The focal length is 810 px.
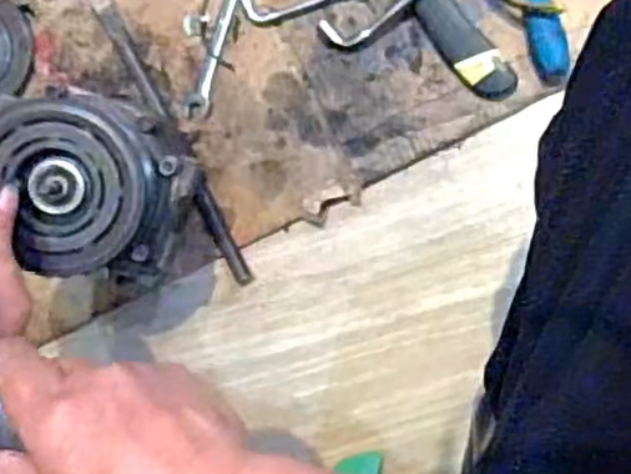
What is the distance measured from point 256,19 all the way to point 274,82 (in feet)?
0.183

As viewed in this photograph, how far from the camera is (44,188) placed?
0.549 m

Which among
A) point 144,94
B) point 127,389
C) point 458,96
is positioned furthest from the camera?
point 144,94

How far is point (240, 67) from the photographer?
70.8cm

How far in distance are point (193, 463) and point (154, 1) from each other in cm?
50.1

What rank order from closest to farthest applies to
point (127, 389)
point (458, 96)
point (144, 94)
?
point (127, 389)
point (458, 96)
point (144, 94)

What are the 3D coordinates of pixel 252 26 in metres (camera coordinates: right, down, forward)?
(-0.052, -0.180, 0.702)

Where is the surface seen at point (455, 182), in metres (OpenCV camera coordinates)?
(0.120, -0.046, 0.674)

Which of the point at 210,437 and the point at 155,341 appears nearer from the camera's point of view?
the point at 210,437

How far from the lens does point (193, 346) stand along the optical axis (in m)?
0.741

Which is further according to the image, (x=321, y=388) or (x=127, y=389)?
(x=321, y=388)

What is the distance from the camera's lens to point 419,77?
2.191 feet

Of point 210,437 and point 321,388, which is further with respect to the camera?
point 321,388

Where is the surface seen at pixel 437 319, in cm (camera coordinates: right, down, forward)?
(10.6, 7.1, 68.9)

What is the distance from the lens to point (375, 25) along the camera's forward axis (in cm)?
67.1

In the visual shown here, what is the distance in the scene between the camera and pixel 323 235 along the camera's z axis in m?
0.704

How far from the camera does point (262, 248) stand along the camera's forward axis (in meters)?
0.714

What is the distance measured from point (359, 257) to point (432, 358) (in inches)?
4.21

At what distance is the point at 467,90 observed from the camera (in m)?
0.655

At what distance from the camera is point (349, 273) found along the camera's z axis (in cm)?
70.5

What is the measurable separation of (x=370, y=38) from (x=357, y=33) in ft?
0.040

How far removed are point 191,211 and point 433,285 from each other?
22.0 cm
